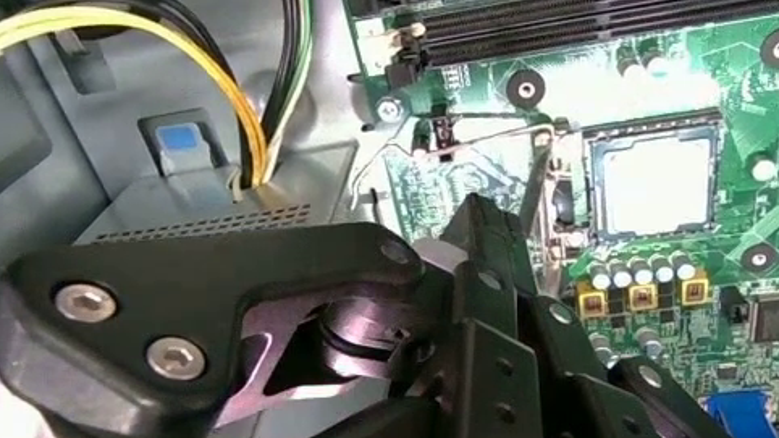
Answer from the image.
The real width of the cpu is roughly 3.8 centimeters.
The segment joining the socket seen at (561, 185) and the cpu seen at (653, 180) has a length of 2.9 centimeters.
